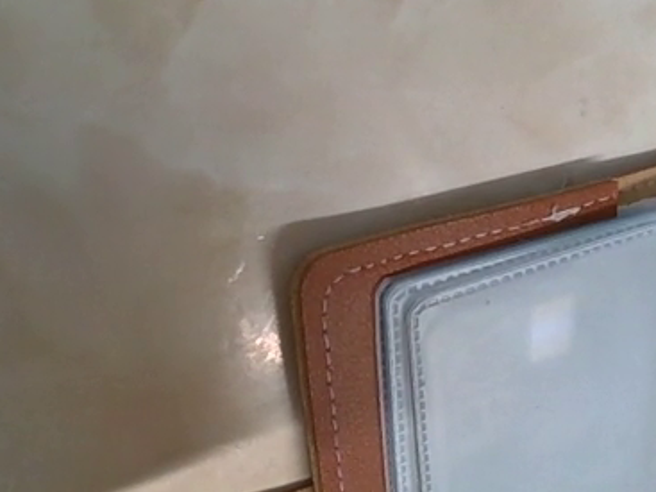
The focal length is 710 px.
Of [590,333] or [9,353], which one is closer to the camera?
[9,353]

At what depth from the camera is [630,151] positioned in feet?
0.400

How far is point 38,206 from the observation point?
85 mm

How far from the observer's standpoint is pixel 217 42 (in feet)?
0.288

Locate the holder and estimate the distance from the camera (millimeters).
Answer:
[340, 365], 103 millimeters

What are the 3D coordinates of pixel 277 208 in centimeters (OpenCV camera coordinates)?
(-0.7, -0.5, 9.8)

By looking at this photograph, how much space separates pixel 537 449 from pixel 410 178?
0.054 metres

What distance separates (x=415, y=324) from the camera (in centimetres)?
10.3

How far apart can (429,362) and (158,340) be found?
41mm

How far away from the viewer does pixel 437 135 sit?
0.344ft

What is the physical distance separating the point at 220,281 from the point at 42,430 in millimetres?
31

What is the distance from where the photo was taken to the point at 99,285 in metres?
0.090

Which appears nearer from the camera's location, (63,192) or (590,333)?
(63,192)

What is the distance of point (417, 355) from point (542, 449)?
0.035 metres

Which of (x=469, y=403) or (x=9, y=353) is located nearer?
(x=9, y=353)

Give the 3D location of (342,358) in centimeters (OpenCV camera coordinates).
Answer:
(0.2, 1.7, 10.3)

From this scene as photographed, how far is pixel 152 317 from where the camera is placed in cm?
9.5

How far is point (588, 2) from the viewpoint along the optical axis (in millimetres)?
109
